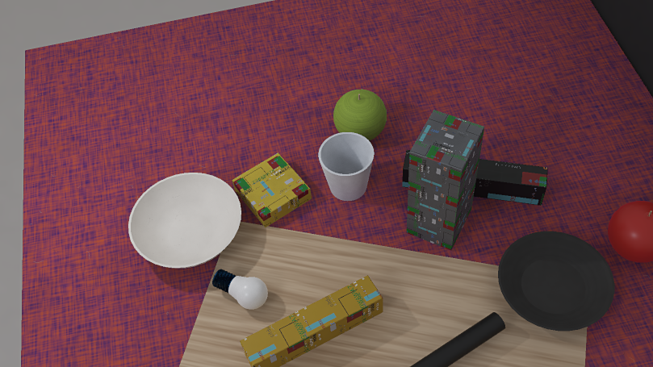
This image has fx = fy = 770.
Distance from camera to the spot at pixel (124, 361): does it exceed 1.9 m? Reply YES or NO.
Answer: NO
Now find how far the bowl at (185, 220) is from the box at (442, 178). Answer in m.
Answer: ~0.384 m
is the box at (442, 178) closer than 0.5 m to the camera
Reply YES or NO.
Answer: NO
need distance the spot at pixel (457, 231) to the spot at pixel (124, 361)
Answer in m.
Answer: ~0.465 m
I want to know how far the spot at pixel (347, 106) is from the camera. Answer in m.
Answer: ~1.114 m
Give me the range from the camera to the spot at pixel (513, 198). Answer in m.
Answer: ~1.075 m
In this picture, how far from the camera is the bowl at (185, 220) in m?
Answer: ~1.093 m
